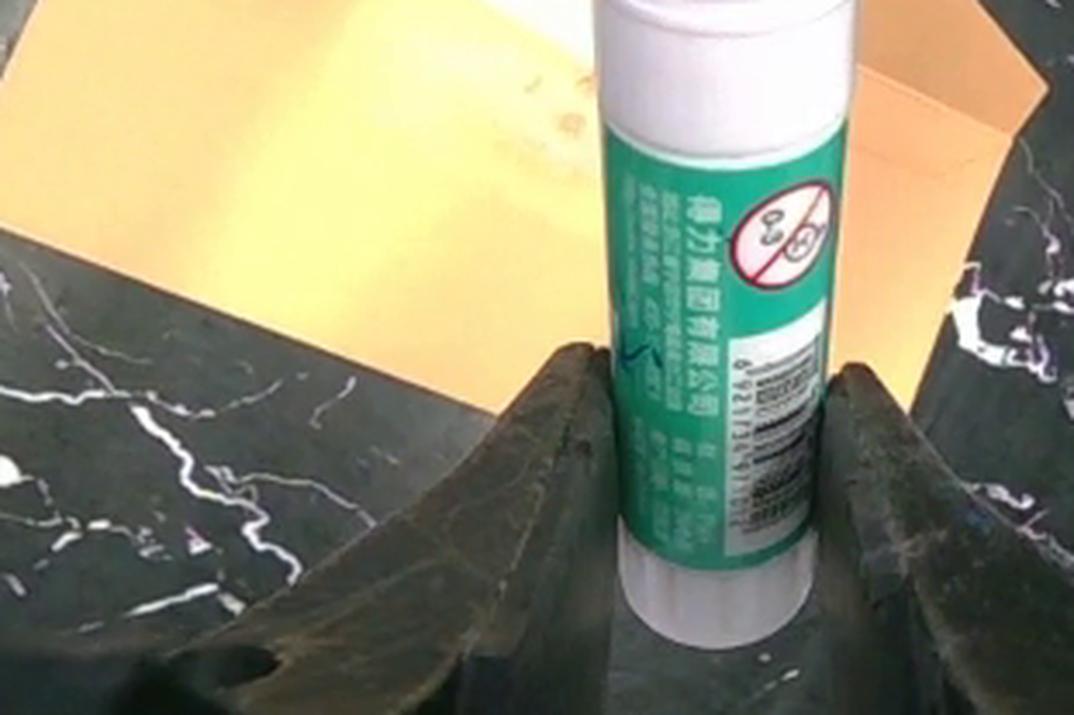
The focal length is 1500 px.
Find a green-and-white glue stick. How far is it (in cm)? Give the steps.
Pixel: (720, 253)
Opposite edges: (606, 210), (837, 210)
Size in the image = 837 - 606 = 231 px
Real size ~ 1.8 cm
Distance = focal length * real size / size in the image = 1500 * 1.8 / 231 = 11.7 cm
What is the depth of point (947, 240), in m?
0.380
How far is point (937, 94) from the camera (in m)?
0.377
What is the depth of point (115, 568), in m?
0.313
